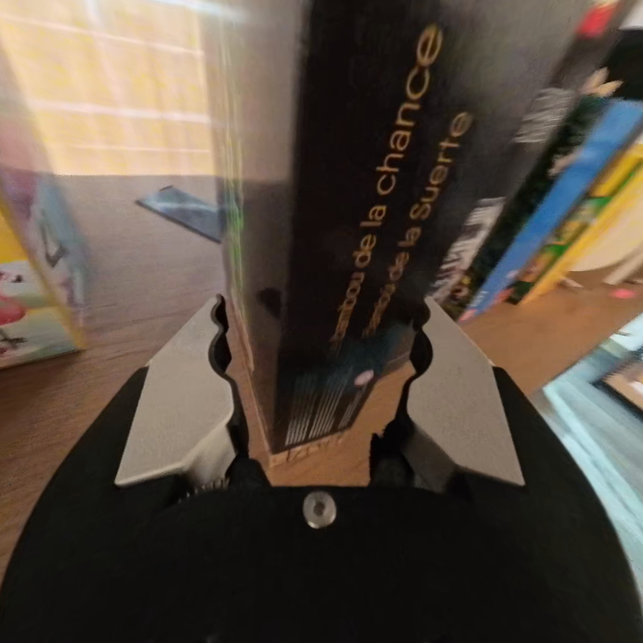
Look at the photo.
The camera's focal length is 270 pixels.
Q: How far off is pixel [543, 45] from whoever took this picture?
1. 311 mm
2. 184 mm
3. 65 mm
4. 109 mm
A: 3.
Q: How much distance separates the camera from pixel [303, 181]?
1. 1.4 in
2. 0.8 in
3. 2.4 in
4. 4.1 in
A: 3.
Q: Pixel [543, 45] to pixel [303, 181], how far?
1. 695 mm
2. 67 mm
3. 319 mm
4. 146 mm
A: 2.
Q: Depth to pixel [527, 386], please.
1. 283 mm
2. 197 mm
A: 1.
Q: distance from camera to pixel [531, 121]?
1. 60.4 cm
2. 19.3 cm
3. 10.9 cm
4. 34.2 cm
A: 3.
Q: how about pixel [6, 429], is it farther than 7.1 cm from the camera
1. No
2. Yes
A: 2.
